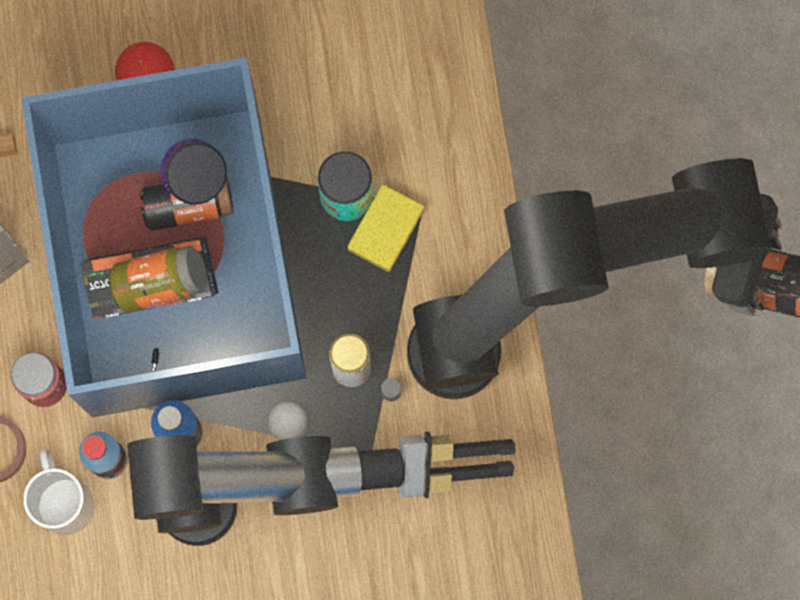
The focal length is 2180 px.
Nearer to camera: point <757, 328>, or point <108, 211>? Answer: Point <108, 211>.
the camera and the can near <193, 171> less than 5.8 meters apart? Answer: Yes.
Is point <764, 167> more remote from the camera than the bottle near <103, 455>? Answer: Yes.
